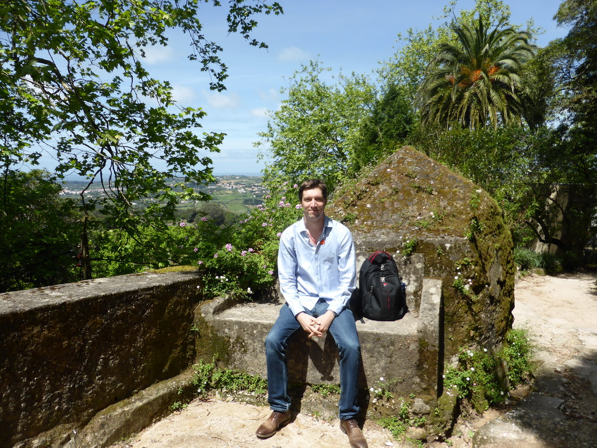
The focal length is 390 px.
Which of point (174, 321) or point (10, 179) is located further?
point (10, 179)

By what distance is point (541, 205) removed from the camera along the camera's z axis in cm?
1230

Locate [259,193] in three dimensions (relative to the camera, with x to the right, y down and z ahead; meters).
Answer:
(-0.86, -0.68, 8.71)

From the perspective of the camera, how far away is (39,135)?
15.4ft

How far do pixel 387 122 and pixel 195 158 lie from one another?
13.6 m

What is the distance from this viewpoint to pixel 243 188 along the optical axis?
12.0 metres

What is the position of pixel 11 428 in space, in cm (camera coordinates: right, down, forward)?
(-156, 111, 214)

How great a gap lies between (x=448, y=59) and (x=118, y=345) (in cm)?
2018

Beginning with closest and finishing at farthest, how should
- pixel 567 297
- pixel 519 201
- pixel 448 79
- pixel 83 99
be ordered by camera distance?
pixel 83 99, pixel 567 297, pixel 519 201, pixel 448 79

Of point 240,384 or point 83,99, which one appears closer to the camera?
point 240,384

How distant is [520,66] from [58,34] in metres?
18.6

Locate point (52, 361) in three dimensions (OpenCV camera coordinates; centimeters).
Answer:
(-145, 81, 232)

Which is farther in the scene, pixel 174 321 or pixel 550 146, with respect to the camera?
pixel 550 146

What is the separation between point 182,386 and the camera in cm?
312

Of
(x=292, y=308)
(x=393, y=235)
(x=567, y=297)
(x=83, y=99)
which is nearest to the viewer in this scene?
(x=292, y=308)

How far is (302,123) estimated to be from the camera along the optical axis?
16016 millimetres

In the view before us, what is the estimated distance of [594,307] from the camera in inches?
293

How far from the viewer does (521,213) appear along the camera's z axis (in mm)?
11617

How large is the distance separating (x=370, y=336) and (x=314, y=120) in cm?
1400

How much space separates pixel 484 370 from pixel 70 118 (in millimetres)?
4963

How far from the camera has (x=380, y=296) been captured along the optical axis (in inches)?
123

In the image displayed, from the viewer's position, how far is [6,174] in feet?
15.8

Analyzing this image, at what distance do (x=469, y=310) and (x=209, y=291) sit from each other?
7.45ft
